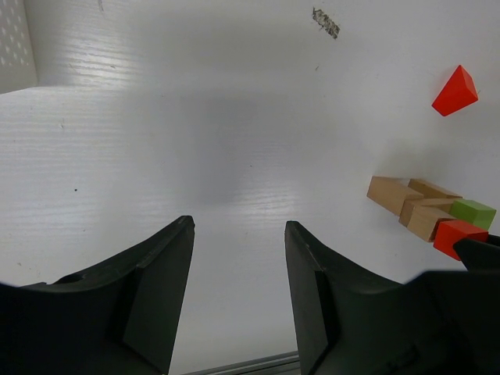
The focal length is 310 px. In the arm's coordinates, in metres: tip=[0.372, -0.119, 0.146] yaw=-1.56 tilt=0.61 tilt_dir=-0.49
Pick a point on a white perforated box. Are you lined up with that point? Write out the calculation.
White perforated box: pixel (18, 72)
Spot straight below the gripper: (195, 158)
Gap right in the image ≈ -0.108 m
Gap up in the image ≈ 0.070 m
Image right, in the arm's axes = (cos(yaw), sin(yaw)) = (cos(-1.56), sin(-1.56)) = (0.011, -1.000)
Image up, in the arm's axes = (-sin(yaw), cos(yaw)) = (1.000, 0.011)
Move = gap right × image right + gap up × image up = -0.108 × (0.011, -1.000) + 0.070 × (1.000, 0.011) = (0.069, 0.109) m
Target = tip + move = (0.372, -0.119) + (0.069, 0.109) = (0.441, -0.010) m
Length of the move = √(0.069² + 0.109²) = 0.129 m
Lined up (within 0.02 m)? 0.129 ≥ 0.02, so no
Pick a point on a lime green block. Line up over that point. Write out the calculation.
Lime green block: pixel (469, 211)
Spot straight below the gripper: (195, 158)
Gap right in the image ≈ 0.238 m
Gap up in the image ≈ -0.048 m
Image right, in the arm's axes = (cos(yaw), sin(yaw)) = (cos(-1.56), sin(-1.56)) = (0.011, -1.000)
Image up, in the arm's axes = (-sin(yaw), cos(yaw)) = (1.000, 0.011)
Move = gap right × image right + gap up × image up = 0.238 × (0.011, -1.000) + (-0.048) × (1.000, 0.011) = (-0.045, -0.239) m
Target = tip + move = (0.372, -0.119) + (-0.045, -0.239) = (0.327, -0.358) m
Length of the move = √((-0.045)² + (-0.239)²) = 0.243 m
Lined up already (within 0.02 m)? 0.243 ≥ 0.02, so no
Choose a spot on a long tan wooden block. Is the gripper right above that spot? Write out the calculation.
Long tan wooden block: pixel (387, 191)
Spot straight below the gripper: (195, 158)
Gap right in the image ≈ 0.190 m
Gap up in the image ≈ -0.042 m
Image right, in the arm's axes = (cos(yaw), sin(yaw)) = (cos(-1.56), sin(-1.56)) = (0.011, -1.000)
Image up, in the arm's axes = (-sin(yaw), cos(yaw)) = (1.000, 0.011)
Move = gap right × image right + gap up × image up = 0.190 × (0.011, -1.000) + (-0.042) × (1.000, 0.011) = (-0.040, -0.190) m
Target = tip + move = (0.372, -0.119) + (-0.040, -0.190) = (0.332, -0.309) m
Length of the move = √((-0.040)² + (-0.190)²) = 0.194 m
Lined up (within 0.02 m)? 0.194 ≥ 0.02, so no
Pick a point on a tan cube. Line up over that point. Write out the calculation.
Tan cube: pixel (426, 219)
Spot straight below the gripper: (195, 158)
Gap right in the image ≈ 0.189 m
Gap up in the image ≈ -0.050 m
Image right, in the arm's axes = (cos(yaw), sin(yaw)) = (cos(-1.56), sin(-1.56)) = (0.011, -1.000)
Image up, in the arm's axes = (-sin(yaw), cos(yaw)) = (1.000, 0.011)
Move = gap right × image right + gap up × image up = 0.189 × (0.011, -1.000) + (-0.050) × (1.000, 0.011) = (-0.048, -0.190) m
Target = tip + move = (0.372, -0.119) + (-0.048, -0.190) = (0.324, -0.309) m
Length of the move = √((-0.048)² + (-0.190)²) = 0.196 m
Lined up already (within 0.02 m)? 0.196 ≥ 0.02, so no
